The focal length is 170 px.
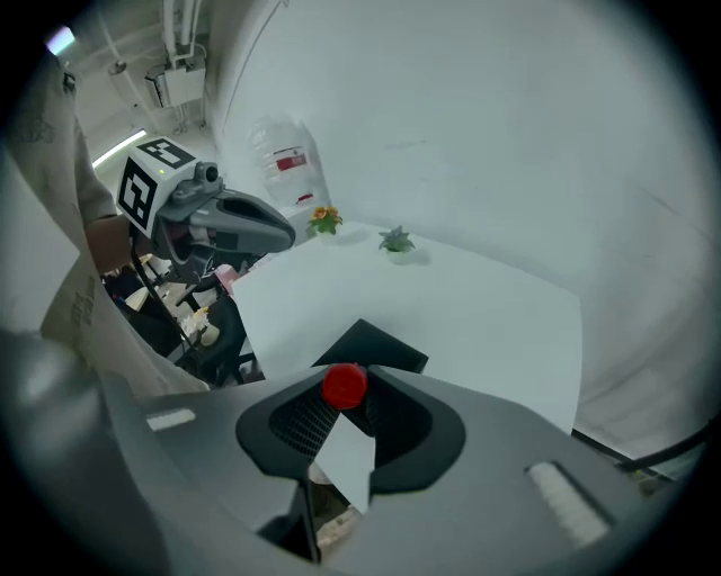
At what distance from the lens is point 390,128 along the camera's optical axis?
1.454ft

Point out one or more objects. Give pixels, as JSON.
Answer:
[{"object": "holder", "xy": [376, 341]}, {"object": "red cap", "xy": [344, 385]}]

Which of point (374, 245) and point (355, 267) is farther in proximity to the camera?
point (374, 245)

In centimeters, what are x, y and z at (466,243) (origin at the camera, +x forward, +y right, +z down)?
(50.1, 35.1, -13.2)

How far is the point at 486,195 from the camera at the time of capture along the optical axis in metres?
0.38

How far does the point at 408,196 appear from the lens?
22.01 inches

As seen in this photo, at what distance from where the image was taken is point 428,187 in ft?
1.60

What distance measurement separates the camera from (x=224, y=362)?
2.465 feet

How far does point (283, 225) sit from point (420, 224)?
54.1 centimetres

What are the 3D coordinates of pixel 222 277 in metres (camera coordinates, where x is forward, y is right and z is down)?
(1.112, -1.065, -0.049)

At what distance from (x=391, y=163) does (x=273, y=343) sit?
25.84 inches

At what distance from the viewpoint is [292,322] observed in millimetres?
370

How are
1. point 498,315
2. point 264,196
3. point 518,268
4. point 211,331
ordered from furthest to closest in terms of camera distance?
point 264,196 → point 211,331 → point 518,268 → point 498,315

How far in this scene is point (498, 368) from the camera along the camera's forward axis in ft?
0.73

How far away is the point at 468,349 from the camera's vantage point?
10.29 inches

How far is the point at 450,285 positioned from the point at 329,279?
31.5 cm

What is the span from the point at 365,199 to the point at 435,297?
21.80 inches

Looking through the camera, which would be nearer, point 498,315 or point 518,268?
point 498,315
